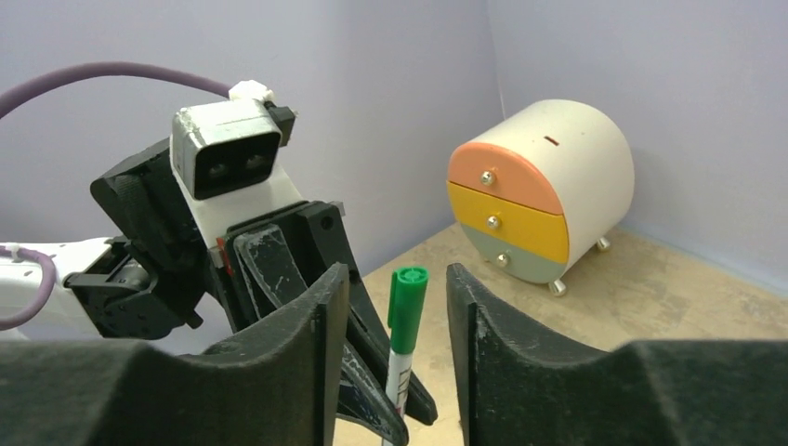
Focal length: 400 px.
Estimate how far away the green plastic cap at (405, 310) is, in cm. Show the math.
True size ≈ 1.3 cm
Opposite edges: (389, 308), (421, 312)
Size in pixels = sqrt((421 - 389)^2 + (312 - 308)^2) = 32 px
Depth = focal length * true size / size in pixels = 400 * 1.3 / 32 = 16.2 cm
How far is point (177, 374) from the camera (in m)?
0.04
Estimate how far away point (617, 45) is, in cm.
57.9
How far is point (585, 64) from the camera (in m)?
0.64
